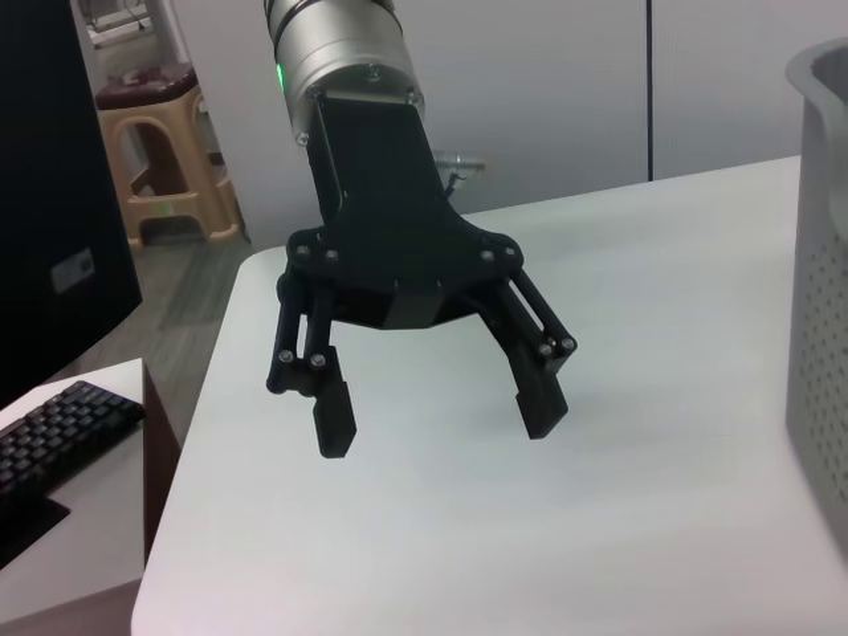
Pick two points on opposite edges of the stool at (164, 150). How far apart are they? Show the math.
True span ≈ 42.9 cm
Endpoints: (145, 71), (181, 215)
Span in pixels = √((181 - 145)² + (215 - 71)²) = 148 px
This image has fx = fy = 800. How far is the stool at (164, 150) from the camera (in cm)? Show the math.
Distance = focal length · true span / span in pixels = 800 · 42.9 / 148 = 231.9 cm
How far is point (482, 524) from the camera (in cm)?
41.9
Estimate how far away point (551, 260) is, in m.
0.630
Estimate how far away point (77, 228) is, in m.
0.806
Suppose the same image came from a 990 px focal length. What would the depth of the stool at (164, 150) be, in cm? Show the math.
Distance = focal length · true span / span in pixels = 990 · 42.9 / 148 = 287.0 cm
